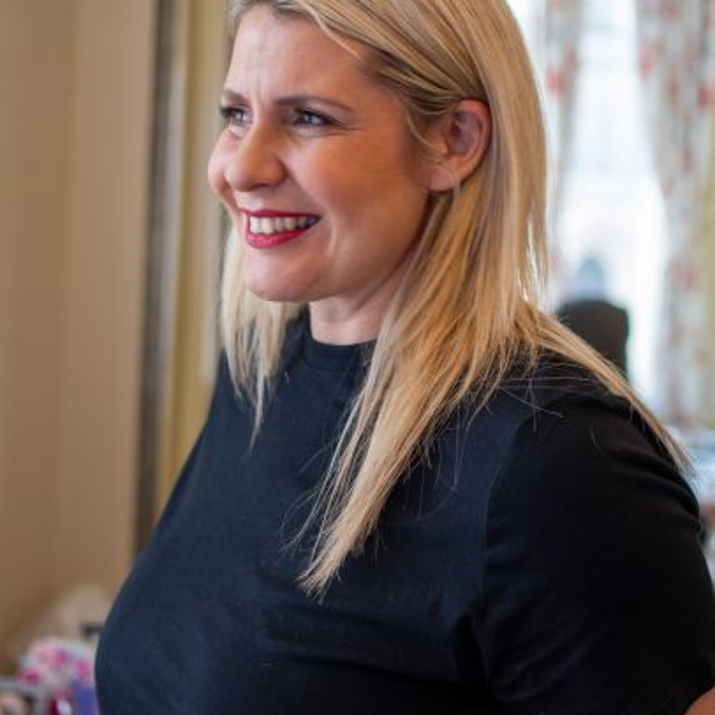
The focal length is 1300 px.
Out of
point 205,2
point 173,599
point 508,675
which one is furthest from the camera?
point 205,2

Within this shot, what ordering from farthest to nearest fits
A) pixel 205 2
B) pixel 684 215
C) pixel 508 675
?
pixel 205 2 → pixel 684 215 → pixel 508 675

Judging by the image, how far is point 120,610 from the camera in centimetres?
116

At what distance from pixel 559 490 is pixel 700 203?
4.89 feet

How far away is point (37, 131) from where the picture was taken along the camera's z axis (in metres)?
2.64

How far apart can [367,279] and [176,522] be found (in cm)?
29

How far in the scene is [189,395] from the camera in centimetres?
278

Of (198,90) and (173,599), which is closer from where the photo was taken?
(173,599)

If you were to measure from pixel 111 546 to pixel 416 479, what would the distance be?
200cm

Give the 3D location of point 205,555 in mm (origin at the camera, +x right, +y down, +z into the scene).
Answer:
(-128, 166, 1098)

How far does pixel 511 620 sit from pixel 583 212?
156 cm

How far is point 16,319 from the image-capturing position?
8.68ft

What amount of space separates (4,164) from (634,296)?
1.23m

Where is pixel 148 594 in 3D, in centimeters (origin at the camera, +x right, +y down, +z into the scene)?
(-18, 20, 113)

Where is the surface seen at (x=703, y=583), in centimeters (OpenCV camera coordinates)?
(23, 15, 88)

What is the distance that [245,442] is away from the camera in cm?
118

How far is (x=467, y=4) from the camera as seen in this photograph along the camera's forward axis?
3.30 ft

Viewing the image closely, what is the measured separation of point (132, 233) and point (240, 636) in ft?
6.06

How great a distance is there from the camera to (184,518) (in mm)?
1162

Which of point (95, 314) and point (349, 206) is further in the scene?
point (95, 314)

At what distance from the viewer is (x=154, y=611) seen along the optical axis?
1.10m

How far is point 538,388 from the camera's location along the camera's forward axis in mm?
932
